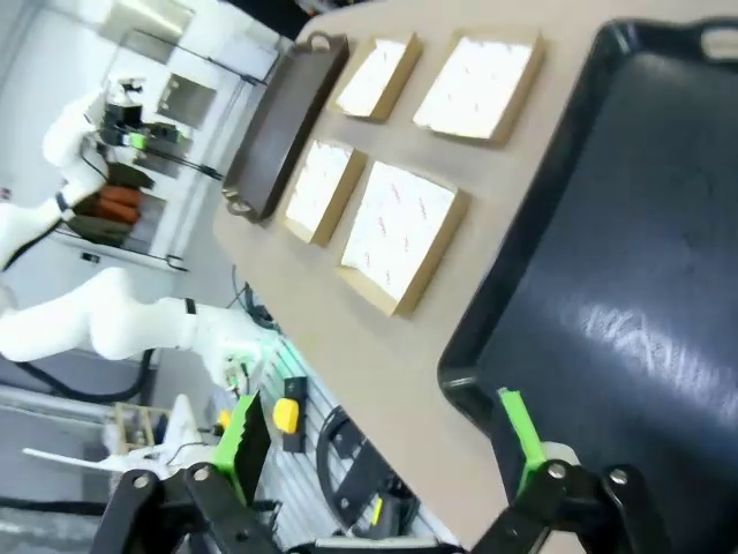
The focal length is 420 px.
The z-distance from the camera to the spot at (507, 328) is 34.1 centimeters.
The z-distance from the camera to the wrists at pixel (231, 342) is 88.8 centimeters.
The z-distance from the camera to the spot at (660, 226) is 25.7 centimeters.
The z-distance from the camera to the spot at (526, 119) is 37.7 centimeters.
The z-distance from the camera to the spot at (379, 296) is 45.8 centimeters.
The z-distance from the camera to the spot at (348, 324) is 51.0 centimeters.
